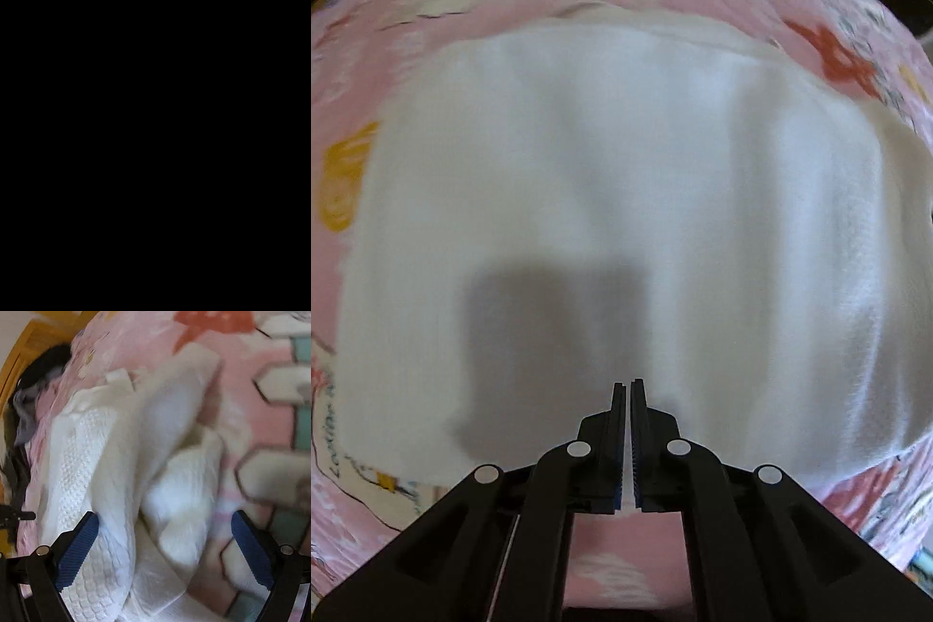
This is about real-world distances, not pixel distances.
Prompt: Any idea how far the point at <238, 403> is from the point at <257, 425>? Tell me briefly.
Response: roughly 26 mm

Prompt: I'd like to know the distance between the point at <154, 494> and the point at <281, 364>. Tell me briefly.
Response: Roughly 143 mm in a straight line.

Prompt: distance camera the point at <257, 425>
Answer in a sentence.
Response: It's about 115 mm away.

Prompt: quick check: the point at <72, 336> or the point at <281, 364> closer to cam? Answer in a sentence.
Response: The point at <281, 364> is closest.

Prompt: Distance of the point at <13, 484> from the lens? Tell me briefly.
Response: 890 mm or so.

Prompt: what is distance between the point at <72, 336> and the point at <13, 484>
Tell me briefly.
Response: Approximately 1240 mm.

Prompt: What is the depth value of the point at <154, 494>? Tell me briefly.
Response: About 134 mm from the camera.

